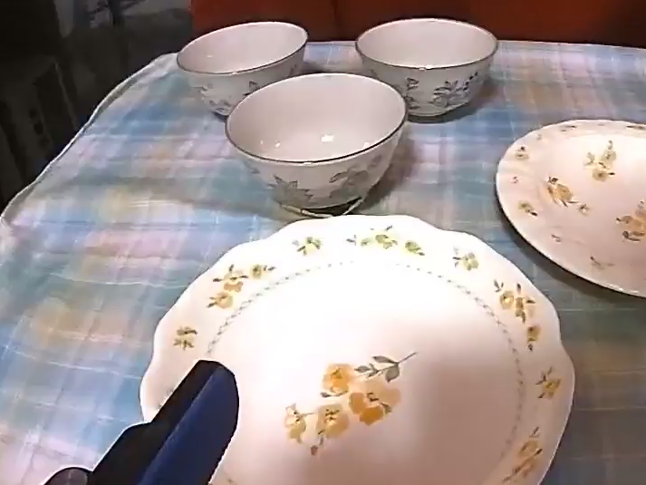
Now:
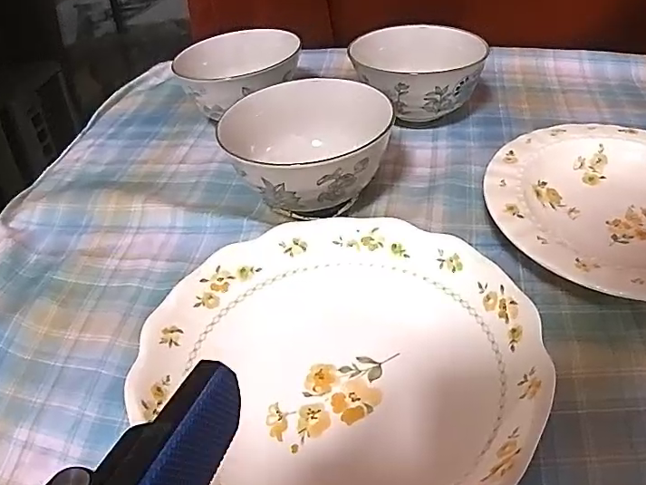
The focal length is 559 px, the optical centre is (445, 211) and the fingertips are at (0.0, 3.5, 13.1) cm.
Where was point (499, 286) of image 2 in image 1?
[516, 284]
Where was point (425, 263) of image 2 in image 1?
[440, 261]
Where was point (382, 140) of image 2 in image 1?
[395, 136]
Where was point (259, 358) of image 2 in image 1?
[274, 359]
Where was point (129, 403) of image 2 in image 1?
[145, 407]
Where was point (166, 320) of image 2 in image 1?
[180, 321]
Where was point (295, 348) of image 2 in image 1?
[311, 348]
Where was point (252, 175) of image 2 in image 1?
[264, 172]
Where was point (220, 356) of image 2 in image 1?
[225, 356]
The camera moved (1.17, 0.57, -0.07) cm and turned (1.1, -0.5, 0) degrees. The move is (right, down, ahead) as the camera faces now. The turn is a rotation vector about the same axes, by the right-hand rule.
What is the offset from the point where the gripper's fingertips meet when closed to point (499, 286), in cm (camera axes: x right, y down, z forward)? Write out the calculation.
Match in image 1: (516, 284)
Lens distortion: small
Corrected for the turn = (516, 284) rotated by (-1.1, 0.5, 0) degrees = (521, 295)
Shift in x = 521 − 499 = 22 px
Pixels from centre = 521 − 445 = 76 px
Depth = (focal length × move right − pixels from centre × move ahead) ÷ shift = (559 × 1.17 − 76 × (-0.07)) ÷ 22 = (654.03 − (-5.32)) ÷ 22 = 659.35 ÷ 22 = 30.0 cm
Right of the camera = (x − centre x) × depth ÷ focal length = (499 − 445) × 30.0 ÷ 559 = 2.9 cm
Down from the camera = (y − centre y) × depth ÷ focal length = (286 − 211) × 30.0 ÷ 559 = 4.0 cm
From the fingertips = (right, down, depth) − fingertips = (2.9, 4.0, 30.0) − (0.0, 3.5, 13.1) = (2.9, 0.5, 16.9) cm
Between the fingers? no
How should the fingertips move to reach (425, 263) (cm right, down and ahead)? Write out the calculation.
Match in image 1: (440, 261)
Lens distortion: small
Corrected for the turn = (440, 261) rotated by (-1.1, 0.5, 0) degrees = (445, 272)
Shift in x = 445 − 425 = 20 px
Pixels from centre = 445 − 445 = 0 px
Depth = (focal length × move right − pixels from centre × move ahead) ÷ shift = (559 × 1.17 − 0 × (-0.07)) ÷ 20 = (654.03 − 0) ÷ 20 = 654.03 ÷ 20 = 32.7 cm
Right of the camera = (x − centre x) × depth ÷ focal length = (425 − 445) × 32.7 ÷ 559 = -1.2 cm
Down from the camera = (y − centre y) × depth ÷ focal length = (263 − 211) × 32.7 ÷ 559 = 3.0 cm
From the fingertips = (right, down, depth) − fingertips = (-1.2, 3.0, 32.7) − (0.0, 3.5, 13.1) = (-1.2, -0.5, 19.6) cm
Between the fingers? no
